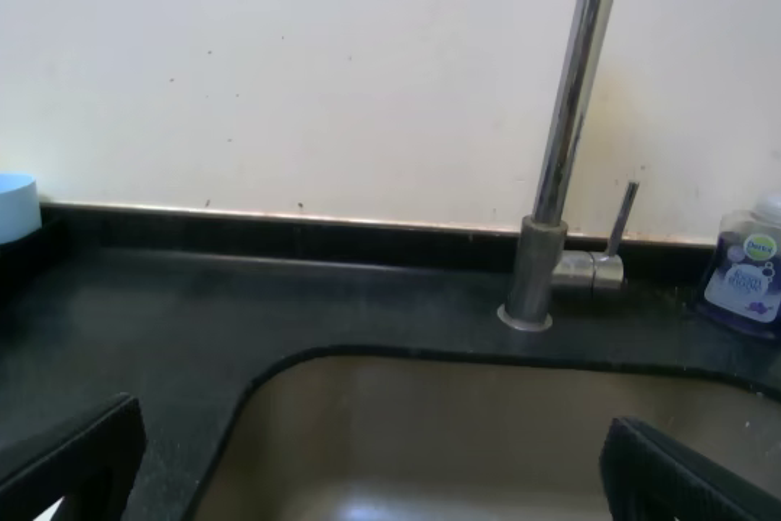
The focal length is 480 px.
Prompt: how far do the fingers have to go forward to get to the soap bottle seen at 774,248
Options: 56.2 cm | 109.7 cm | 28.8 cm | 14.8 cm
Response: 28.8 cm

Prompt: how far forward must the claw go to be level with the faucet seen at 550,267
Options: 60.6 cm | 28.0 cm
Response: 28.0 cm

Prompt: My fingers vs the faucet seen at 550,267: how far apart, left to right?
Options: 14.3 cm right | 14.3 cm left
Response: 14.3 cm right

Prompt: How big is the sideways gap from the hand to the soap bottle seen at 774,248, and which way?
Options: 32.9 cm left | 32.9 cm right
Response: 32.9 cm right

